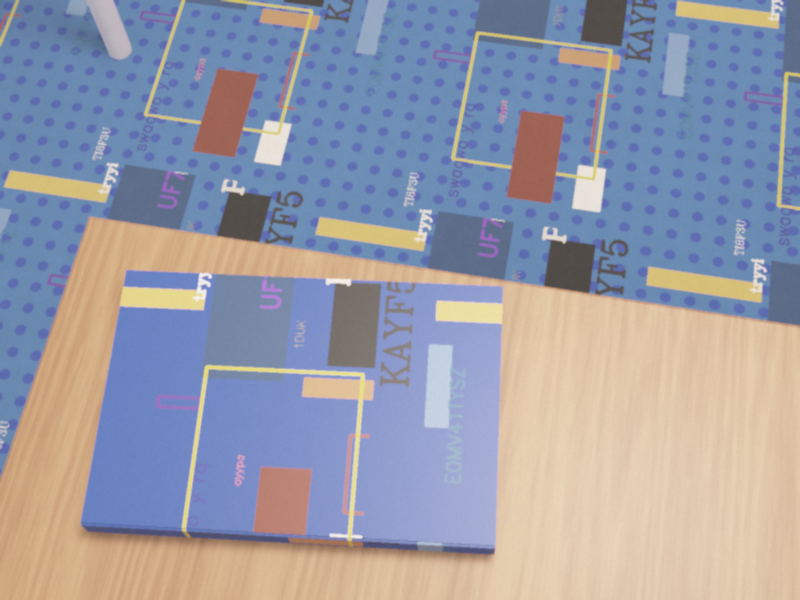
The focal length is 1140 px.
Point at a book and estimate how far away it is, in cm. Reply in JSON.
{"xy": [301, 412], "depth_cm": 48.6}
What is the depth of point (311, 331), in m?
0.50
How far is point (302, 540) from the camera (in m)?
0.47
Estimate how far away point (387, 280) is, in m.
0.53
